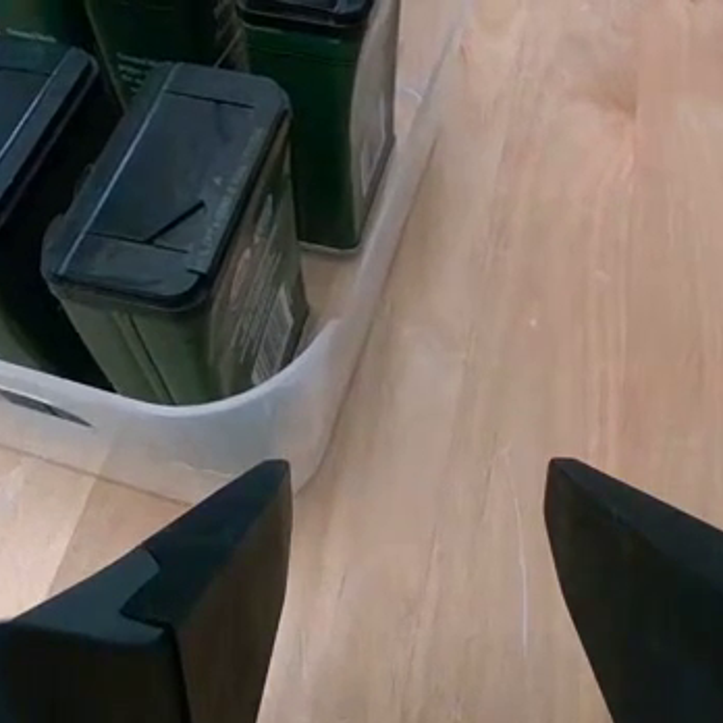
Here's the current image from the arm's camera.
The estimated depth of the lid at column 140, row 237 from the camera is 11.5 centimeters.
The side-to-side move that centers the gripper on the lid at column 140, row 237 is 4.6 centimeters left.
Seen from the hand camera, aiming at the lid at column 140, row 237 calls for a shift up.
